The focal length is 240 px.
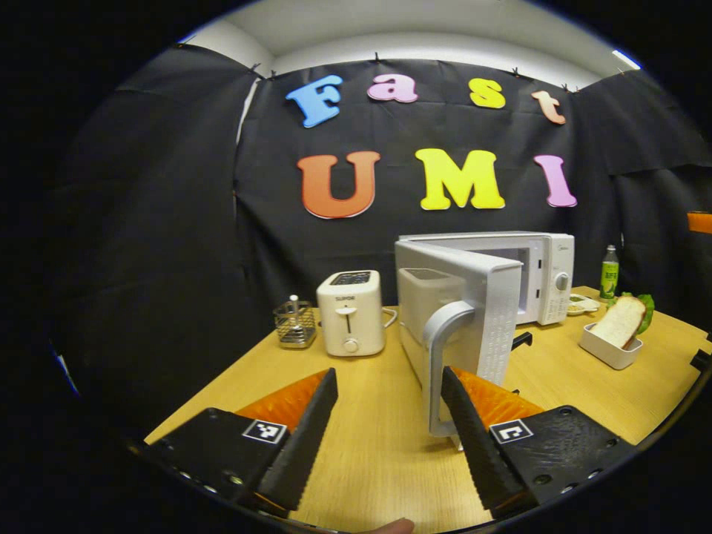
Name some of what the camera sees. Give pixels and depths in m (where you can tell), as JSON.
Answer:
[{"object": "green bottle", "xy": [610, 274]}, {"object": "sandwich", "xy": [625, 319]}, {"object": "door handle", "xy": [434, 355], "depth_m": 0.140}, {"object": "microwave", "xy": [543, 270], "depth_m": 0.399}, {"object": "small dish", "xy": [578, 303], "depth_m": 0.460}, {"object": "toaster", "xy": [348, 312], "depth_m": 0.416}]

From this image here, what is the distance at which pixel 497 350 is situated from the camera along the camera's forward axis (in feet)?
0.414

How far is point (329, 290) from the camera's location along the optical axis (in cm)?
43.6

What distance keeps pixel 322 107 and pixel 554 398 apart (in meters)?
1.232

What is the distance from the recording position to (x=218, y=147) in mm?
673

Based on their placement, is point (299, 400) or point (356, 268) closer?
point (299, 400)

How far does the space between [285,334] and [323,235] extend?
0.453 metres

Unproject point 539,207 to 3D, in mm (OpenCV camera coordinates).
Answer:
(719, -283, 711)

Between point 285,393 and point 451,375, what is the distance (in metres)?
0.094

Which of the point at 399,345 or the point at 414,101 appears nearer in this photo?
the point at 399,345

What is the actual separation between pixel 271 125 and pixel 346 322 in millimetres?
949

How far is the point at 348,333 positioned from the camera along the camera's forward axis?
435 mm

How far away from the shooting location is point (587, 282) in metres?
0.636

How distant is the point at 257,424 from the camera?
0.226 feet

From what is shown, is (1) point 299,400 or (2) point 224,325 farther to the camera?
(2) point 224,325

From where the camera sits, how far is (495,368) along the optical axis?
12.7cm

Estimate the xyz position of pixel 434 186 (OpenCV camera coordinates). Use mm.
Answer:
(285, -345, 804)

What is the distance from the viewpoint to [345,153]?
2.683ft
